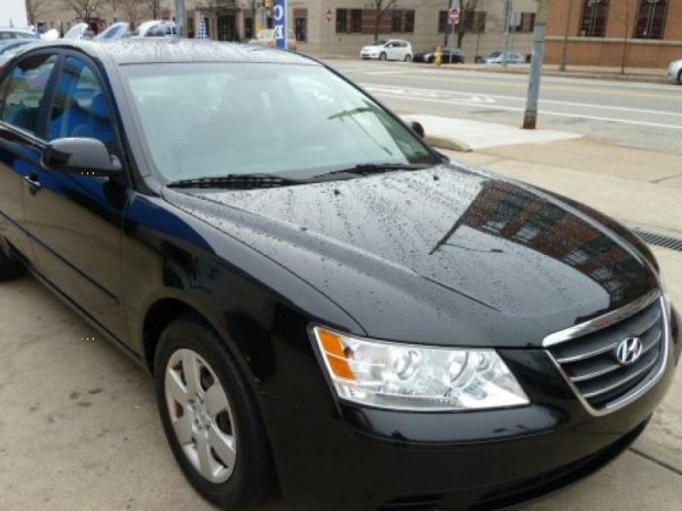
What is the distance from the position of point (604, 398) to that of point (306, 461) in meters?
0.92

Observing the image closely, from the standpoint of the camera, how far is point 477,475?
195 cm

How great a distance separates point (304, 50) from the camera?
51.5 meters

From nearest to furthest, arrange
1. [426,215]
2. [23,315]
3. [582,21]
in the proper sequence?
[426,215], [23,315], [582,21]

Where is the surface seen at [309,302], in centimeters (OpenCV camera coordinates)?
(-9, 14, 203)

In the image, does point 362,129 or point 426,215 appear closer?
point 426,215

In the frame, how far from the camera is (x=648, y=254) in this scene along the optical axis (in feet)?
9.61

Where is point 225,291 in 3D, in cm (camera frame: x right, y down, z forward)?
(-37, 12, 222)

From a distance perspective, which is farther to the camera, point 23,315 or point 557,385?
point 23,315

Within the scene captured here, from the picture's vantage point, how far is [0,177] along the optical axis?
3.99 metres

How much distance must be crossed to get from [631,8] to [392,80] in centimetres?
1896

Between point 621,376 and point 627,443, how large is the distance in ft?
1.14

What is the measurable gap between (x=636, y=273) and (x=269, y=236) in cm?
132

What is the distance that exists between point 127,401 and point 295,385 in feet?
4.96

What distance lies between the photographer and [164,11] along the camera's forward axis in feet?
213

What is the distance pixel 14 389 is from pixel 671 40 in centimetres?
3858

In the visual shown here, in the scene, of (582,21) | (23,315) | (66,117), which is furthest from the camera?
(582,21)

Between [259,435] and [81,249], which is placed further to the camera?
[81,249]

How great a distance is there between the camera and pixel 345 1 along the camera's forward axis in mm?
54189

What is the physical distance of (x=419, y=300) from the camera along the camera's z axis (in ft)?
6.77

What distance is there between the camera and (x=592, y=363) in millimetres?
2161

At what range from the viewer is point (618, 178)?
8112 mm

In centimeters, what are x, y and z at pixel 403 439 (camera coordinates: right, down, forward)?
(17, 49, 189)
